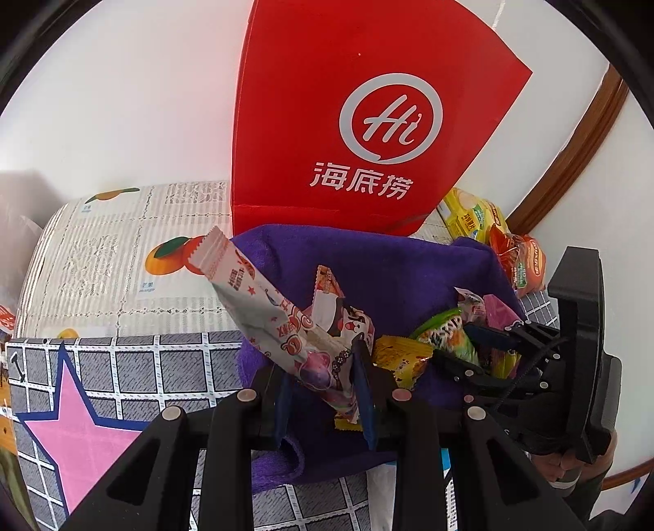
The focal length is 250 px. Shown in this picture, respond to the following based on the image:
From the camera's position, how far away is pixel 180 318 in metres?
0.187

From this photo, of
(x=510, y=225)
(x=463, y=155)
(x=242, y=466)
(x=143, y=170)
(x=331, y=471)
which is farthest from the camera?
(x=510, y=225)

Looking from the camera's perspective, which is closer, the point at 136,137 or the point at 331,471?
the point at 331,471

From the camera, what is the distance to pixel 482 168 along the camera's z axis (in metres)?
0.366

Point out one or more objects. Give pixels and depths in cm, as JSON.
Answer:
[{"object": "purple cloth", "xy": [368, 253], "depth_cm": 25.1}, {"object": "red paper bag", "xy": [368, 123], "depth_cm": 15.1}, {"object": "grey grid tablecloth", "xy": [143, 368], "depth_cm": 15.2}, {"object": "long white-and-pink snack stick", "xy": [266, 311], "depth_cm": 8.4}]

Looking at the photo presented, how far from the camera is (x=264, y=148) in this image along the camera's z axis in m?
0.160

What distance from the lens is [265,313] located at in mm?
83

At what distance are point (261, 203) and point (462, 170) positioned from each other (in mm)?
202

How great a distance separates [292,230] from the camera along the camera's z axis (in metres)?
0.223

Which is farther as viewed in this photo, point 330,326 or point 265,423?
point 330,326

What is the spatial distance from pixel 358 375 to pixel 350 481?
0.134 metres

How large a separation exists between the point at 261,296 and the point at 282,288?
132mm

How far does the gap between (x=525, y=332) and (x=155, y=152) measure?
44.3 cm

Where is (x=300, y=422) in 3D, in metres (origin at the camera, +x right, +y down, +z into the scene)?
(-0.016, 0.102, 0.165)

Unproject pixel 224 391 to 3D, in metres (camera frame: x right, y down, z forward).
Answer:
(-0.074, 0.082, 0.167)

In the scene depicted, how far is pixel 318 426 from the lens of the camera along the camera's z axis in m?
0.166

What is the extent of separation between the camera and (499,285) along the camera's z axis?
0.286 meters

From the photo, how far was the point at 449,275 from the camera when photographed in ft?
0.949
